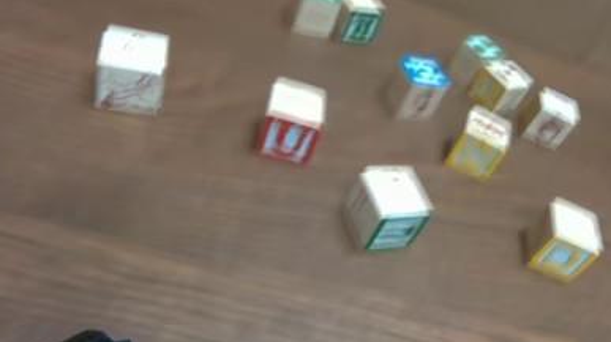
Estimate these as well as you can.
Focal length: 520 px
> With y pointing up, when moving the mouse from the white-faced cube @ <420, 82> to the yellow-edged cube @ <483, 142>, is the vertical offset positive or negative?
negative
> Always grabbing the rightmost remaining item in view, which of the owl cube @ <294, 122> or the white-faced cube @ <420, 82> gets picked second?
the owl cube
> If a caption for this image read 'the owl cube @ <294, 122> is on the left, the white-faced cube @ <420, 82> is on the right', would the caption contain an error?
no
> Suppose you trimmed away the right half of the picture. Would most of the yellow-edged cube @ <483, 142> remain?
no
